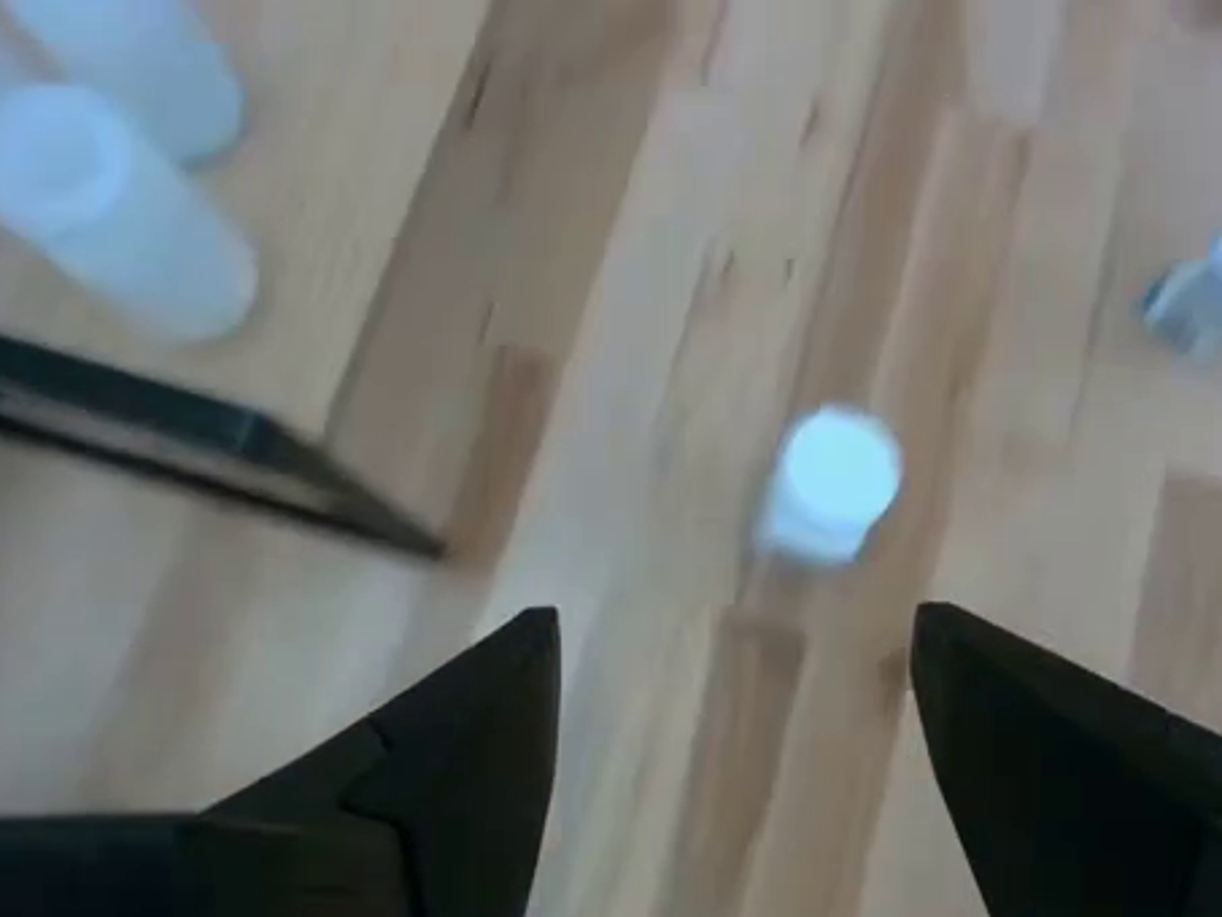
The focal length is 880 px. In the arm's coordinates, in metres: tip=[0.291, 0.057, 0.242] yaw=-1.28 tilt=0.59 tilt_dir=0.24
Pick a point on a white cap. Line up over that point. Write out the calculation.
White cap: at (837, 473)
Going straight down, the gripper lands at: (660, 692)
Error right in the image ≈ 0.054 m
Error up in the image ≈ 0.068 m
Image right, in the arm's axes = (cos(yaw), sin(yaw)) = (cos(-1.28), sin(-1.28)) = (0.287, -0.958)
Image up, in the arm's axes = (-sin(yaw), cos(yaw)) = (0.958, 0.287)
Move = error right × image right + error up × image up = 0.054 × (0.287, -0.958) + 0.068 × (0.958, 0.287) = (0.081, -0.032) m
Goal = tip + move = (0.291, 0.057) + (0.081, -0.032) = (0.372, 0.025) m
Length of the move = √(0.081² + (-0.032)²) = 0.087 m
Lined up before moving (within 0.02 m)? 0.087 ≥ 0.02, so no
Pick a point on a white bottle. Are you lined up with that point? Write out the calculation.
White bottle: at (74, 179)
Going straight down, the gripper lands at: (660, 692)
Error right in the image ≈ -0.123 m
Error up in the image ≈ 0.093 m
Image right, in the arm's axes = (cos(yaw), sin(yaw)) = (cos(-1.28), sin(-1.28)) = (0.287, -0.958)
Image up, in the arm's axes = (-sin(yaw), cos(yaw)) = (0.958, 0.287)
Move = error right × image right + error up × image up = -0.123 × (0.287, -0.958) + 0.093 × (0.958, 0.287) = (0.054, 0.145) m
Goal = tip + move = (0.291, 0.057) + (0.054, 0.145) = (0.345, 0.202) m
Length of the move = √(0.054² + 0.145²) = 0.155 m
Lined up (within 0.02 m)? 0.155 ≥ 0.02, so no
